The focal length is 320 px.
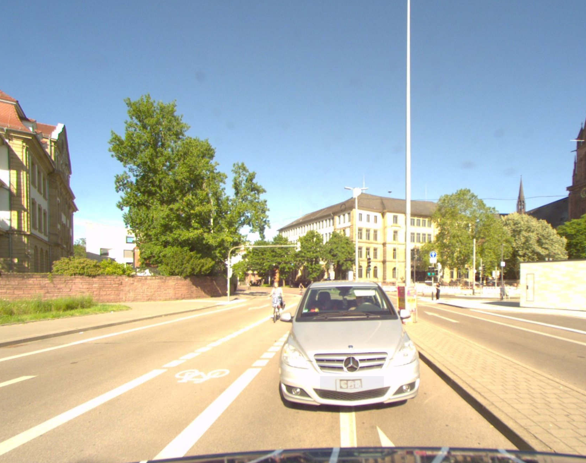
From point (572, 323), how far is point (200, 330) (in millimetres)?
15040

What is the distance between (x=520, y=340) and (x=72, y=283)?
27939 millimetres

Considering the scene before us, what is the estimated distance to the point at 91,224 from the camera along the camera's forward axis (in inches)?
3248

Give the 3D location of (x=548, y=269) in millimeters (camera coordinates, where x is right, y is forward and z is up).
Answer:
(14899, 16765, -2053)

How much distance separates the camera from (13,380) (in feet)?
21.3

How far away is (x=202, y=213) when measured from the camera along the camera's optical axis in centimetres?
3400

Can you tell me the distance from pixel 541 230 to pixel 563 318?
58.6 m

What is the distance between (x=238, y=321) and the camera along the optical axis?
15150mm

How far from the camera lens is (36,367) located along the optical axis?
7.50 meters

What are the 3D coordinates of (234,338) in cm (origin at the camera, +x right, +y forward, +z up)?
(-182, 1027, -344)

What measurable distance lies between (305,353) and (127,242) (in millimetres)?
90283

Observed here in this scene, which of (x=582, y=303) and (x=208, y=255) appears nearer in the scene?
(x=582, y=303)

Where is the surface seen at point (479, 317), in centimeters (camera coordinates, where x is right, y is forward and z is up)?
(909, 1408, -407)

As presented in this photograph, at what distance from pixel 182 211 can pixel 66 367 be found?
27518 mm

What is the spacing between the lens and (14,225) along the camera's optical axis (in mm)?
33875

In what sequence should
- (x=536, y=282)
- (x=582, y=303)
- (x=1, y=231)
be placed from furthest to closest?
(x=1, y=231)
(x=536, y=282)
(x=582, y=303)

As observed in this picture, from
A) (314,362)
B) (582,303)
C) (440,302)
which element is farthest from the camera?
(440,302)

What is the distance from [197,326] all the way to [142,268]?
51.7 m

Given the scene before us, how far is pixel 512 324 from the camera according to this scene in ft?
37.9

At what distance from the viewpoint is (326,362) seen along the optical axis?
11.1 feet

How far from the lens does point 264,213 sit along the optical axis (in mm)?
40644

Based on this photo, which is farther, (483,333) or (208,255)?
(208,255)

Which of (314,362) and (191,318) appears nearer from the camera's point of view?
(314,362)
